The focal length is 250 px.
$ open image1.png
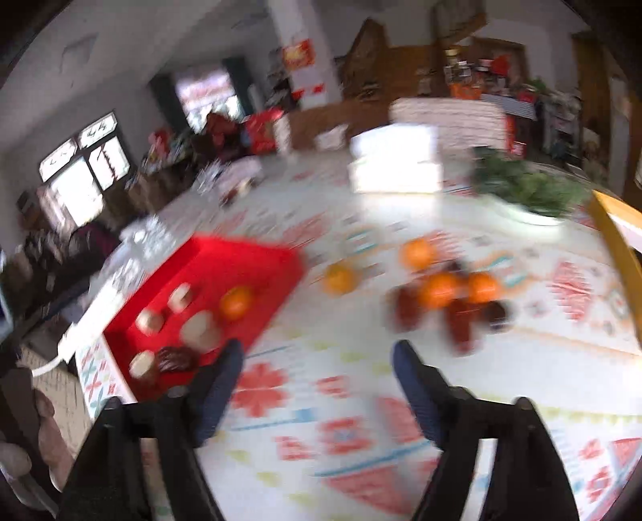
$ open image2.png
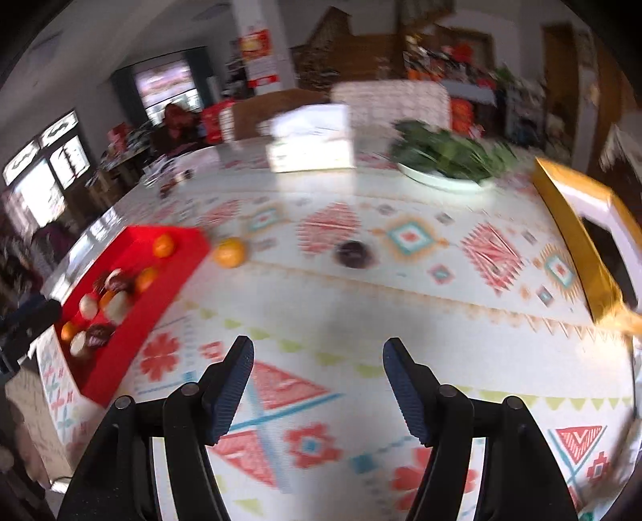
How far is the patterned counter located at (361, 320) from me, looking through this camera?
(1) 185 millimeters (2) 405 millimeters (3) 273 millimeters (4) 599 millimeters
(1)
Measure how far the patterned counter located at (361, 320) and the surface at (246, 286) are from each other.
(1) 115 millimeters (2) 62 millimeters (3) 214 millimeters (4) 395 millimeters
(1)
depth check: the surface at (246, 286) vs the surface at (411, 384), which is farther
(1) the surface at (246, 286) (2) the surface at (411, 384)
(1)
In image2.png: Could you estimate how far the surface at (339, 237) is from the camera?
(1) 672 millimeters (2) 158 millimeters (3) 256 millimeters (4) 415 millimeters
(3)
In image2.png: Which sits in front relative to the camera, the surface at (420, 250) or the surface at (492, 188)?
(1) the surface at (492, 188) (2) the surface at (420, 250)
(2)
